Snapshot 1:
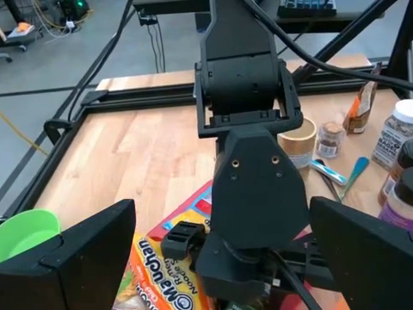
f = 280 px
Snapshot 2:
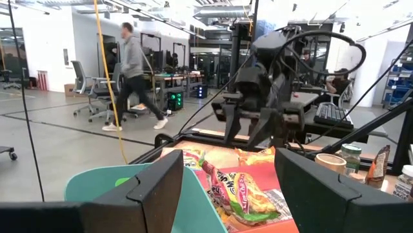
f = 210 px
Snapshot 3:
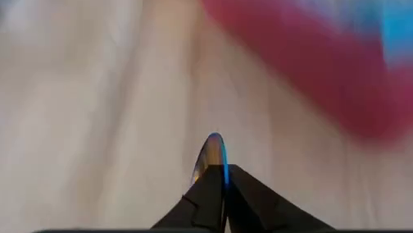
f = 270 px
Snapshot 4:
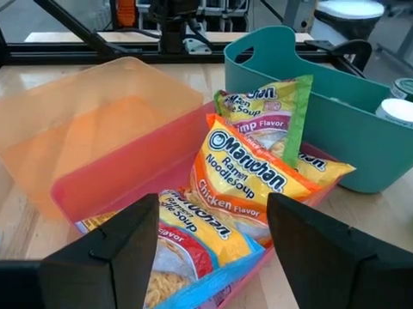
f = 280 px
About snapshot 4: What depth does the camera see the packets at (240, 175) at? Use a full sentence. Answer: The camera is separated from the packets at (240, 175) by 26.3 centimetres.
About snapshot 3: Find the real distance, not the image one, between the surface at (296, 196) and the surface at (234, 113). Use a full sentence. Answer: The estimated distance from the surface at (234, 113) to the surface at (296, 196) is 5.8 centimetres.
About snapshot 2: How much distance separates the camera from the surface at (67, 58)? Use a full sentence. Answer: The distance between the lens and the surface at (67, 58) is 549.7 centimetres.
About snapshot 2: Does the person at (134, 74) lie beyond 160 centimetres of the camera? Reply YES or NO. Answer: YES
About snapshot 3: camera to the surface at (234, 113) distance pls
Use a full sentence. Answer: The image puts the surface at (234, 113) at a depth of 15.8 centimetres.
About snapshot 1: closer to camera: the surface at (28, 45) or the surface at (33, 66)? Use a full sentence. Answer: Of the surface at (28, 45) and the surface at (33, 66), the lower depth value goes to the surface at (33, 66).
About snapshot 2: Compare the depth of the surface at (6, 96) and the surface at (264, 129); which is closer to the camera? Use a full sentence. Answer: From the camera's viewpoint, the closer of the surface at (6, 96) and the surface at (264, 129) is the surface at (264, 129).
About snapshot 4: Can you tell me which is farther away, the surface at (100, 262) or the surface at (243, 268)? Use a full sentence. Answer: Ranking the surface at (100, 262) and the surface at (243, 268) by depth, the farther comes out as the surface at (243, 268).
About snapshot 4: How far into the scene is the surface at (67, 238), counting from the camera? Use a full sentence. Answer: The distance between the lens and the surface at (67, 238) is 28.5 centimetres.
